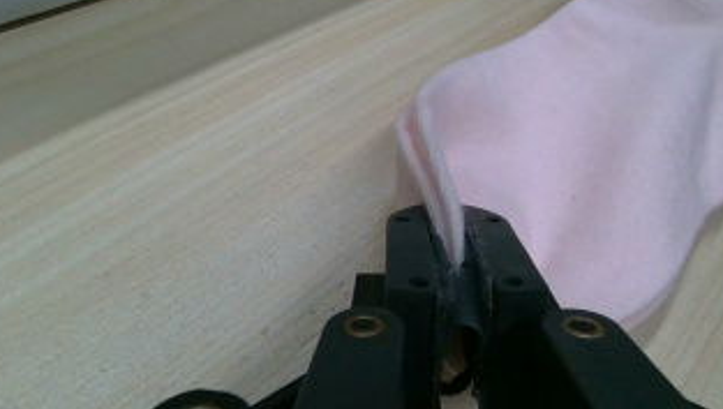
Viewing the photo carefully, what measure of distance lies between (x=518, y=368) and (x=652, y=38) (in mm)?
138

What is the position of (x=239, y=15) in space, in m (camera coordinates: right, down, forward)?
(-0.039, -0.061, 0.167)

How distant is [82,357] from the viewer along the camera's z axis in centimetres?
10.3

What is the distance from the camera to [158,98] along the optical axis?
143 mm

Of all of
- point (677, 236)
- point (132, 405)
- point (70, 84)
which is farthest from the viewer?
point (70, 84)

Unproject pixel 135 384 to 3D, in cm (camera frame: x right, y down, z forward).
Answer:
(-4.5, 3.6, 10.1)

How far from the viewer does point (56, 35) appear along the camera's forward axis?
15.1 cm

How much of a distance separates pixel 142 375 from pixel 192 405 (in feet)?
0.172

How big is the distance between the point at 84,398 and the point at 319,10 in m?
0.134

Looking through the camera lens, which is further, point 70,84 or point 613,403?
point 70,84

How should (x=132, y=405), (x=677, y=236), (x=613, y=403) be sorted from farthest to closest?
(x=677, y=236) → (x=132, y=405) → (x=613, y=403)

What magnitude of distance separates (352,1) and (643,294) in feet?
0.439

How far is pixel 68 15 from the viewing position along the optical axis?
0.156 metres

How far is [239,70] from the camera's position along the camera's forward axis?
15.3cm

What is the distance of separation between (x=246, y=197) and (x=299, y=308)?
33 mm

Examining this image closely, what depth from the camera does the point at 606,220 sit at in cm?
11.9

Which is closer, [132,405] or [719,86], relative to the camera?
[132,405]

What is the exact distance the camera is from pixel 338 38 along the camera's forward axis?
0.167m

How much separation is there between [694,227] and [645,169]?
22 millimetres

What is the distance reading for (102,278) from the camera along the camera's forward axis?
11.2cm

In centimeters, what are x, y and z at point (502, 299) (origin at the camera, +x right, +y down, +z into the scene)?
(2.0, 1.3, 6.9)

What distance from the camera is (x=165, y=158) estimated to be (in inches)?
5.19

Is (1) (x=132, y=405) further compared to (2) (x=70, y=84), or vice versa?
(2) (x=70, y=84)
